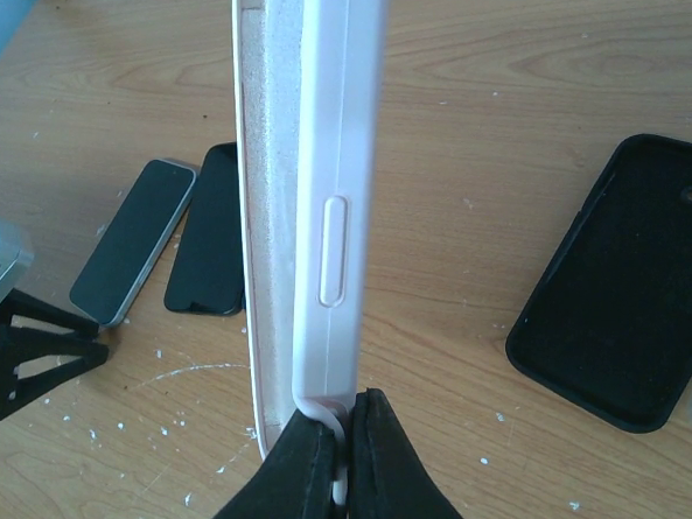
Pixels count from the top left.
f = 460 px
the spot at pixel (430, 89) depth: 0.34m
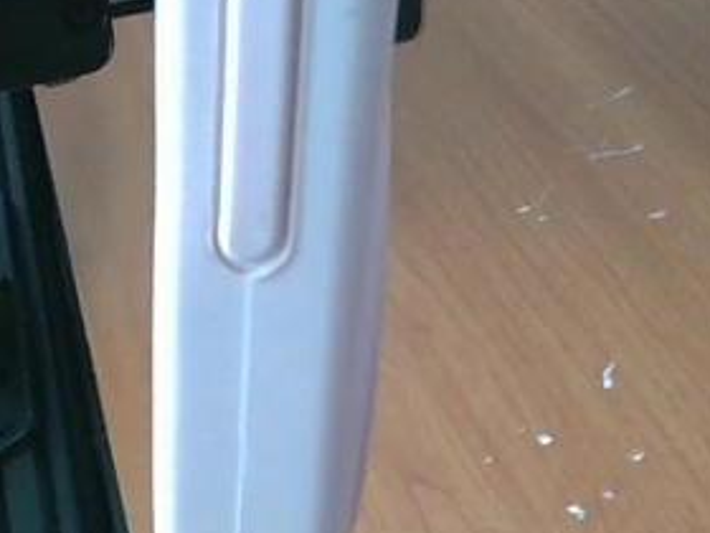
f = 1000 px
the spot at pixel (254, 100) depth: 0.06m
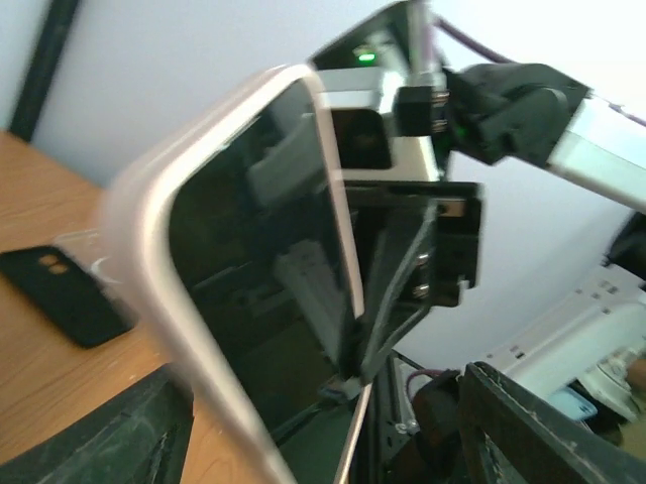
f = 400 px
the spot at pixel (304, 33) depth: 0.61m
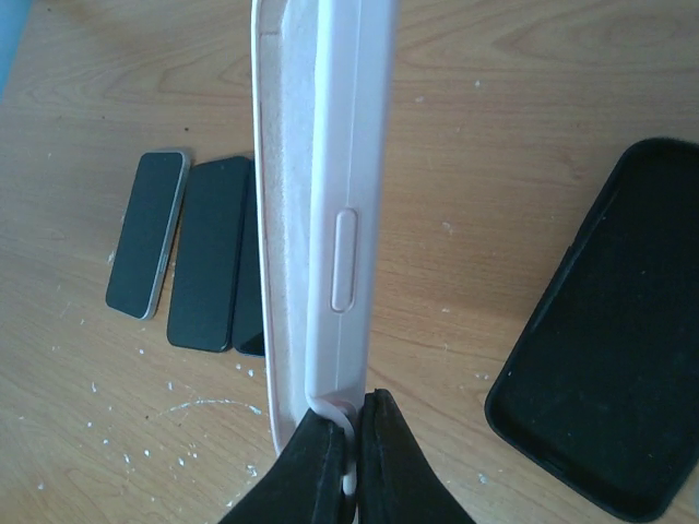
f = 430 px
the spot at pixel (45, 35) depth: 0.60m
